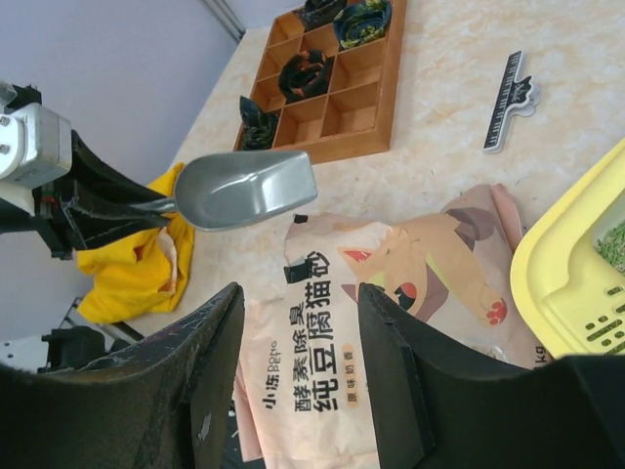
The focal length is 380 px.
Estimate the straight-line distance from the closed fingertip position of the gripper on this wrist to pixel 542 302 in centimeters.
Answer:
21.6

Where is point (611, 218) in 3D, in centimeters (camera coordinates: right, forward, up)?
(27.5, 34.7, 1.8)

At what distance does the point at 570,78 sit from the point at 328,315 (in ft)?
1.284

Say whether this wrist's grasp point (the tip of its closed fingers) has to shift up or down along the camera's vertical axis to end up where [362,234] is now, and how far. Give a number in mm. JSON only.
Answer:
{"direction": "up", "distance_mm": 23}

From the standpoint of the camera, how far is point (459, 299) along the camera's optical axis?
33.7 centimetres

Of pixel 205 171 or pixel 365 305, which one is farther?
pixel 205 171

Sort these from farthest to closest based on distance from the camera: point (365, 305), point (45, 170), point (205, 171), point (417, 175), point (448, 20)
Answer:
point (448, 20) > point (417, 175) > point (205, 171) > point (45, 170) > point (365, 305)

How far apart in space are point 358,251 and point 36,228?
27.1 centimetres

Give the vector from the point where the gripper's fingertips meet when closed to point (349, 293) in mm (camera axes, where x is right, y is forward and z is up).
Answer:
(38, 210, -32)

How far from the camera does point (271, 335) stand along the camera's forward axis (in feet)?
1.342

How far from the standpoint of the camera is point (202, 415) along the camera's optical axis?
86 millimetres

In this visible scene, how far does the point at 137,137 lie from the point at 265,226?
43.4cm

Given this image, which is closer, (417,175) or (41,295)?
(417,175)

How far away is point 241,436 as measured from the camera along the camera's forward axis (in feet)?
1.193

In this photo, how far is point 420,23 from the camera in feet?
1.993

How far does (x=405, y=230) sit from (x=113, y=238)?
27.7cm

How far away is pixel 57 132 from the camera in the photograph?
0.239 metres

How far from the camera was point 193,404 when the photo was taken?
8.0 cm

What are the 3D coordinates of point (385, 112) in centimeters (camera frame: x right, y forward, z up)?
(10.0, 52.4, 17.1)

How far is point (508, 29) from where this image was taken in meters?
0.513

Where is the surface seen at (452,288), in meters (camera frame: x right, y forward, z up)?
(0.125, 0.340, -0.045)

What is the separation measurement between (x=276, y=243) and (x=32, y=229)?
0.320m

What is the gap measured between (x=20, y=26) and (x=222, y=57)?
0.421m

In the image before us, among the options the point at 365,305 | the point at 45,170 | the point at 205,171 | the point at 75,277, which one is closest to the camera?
the point at 365,305

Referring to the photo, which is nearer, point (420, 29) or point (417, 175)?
point (417, 175)

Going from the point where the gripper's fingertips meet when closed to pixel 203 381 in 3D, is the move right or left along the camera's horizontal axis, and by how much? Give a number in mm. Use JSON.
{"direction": "left", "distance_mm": 21}

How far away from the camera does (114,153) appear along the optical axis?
0.799 metres
